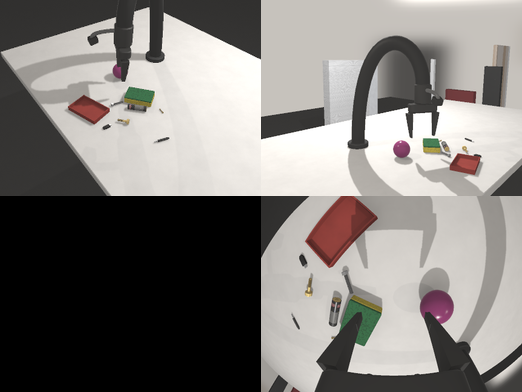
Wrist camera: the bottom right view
In the gripper's own coordinates, how far up or down is the plug @ 302,261 from its approach axis?

up 8.0 cm

I'm trying to aim at the ball @ 437,305 — tell me the sideways and up/down shift.

right 7.2 cm, then up 0.6 cm

What's the fingertip-to-target distance if the target is the sponge @ 368,317?

7.8 cm

What lateral and vertical jog brings the TCP onto the line toward the tray @ 339,228?

left 10.3 cm, then up 13.3 cm

